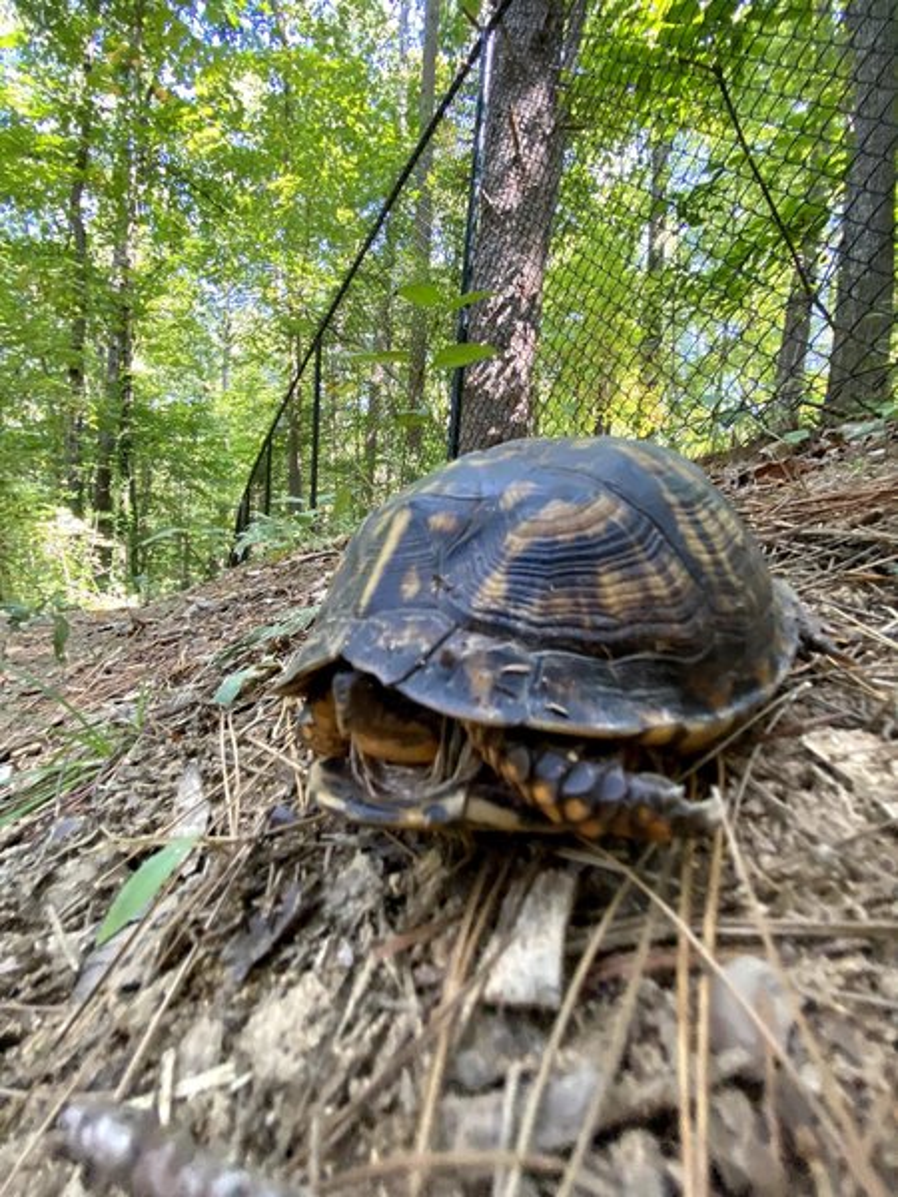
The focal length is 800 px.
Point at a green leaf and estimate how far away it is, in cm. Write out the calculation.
Location: (144, 886)
Endpoints: (96, 942), (196, 834)
Apparent size = √((196 − 96)² + (942 − 834)²) = 147 px
Physical size ≈ 3.4 cm
Depth = focal length × physical size ÷ apparent size = 800 × 3.4 ÷ 147 = 18.5 cm
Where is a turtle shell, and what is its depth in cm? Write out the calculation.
Location: (563, 597)
Endpoints: (332, 585), (795, 609)
Apparent size = √((795 − 332)² + (609 − 585)²) = 464 px
Physical size ≈ 11.3 cm
Depth = focal length × physical size ÷ apparent size = 800 × 11.3 ÷ 464 = 19.5 cm
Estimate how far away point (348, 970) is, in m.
0.172
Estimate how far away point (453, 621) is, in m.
0.188
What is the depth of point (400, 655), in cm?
18.5
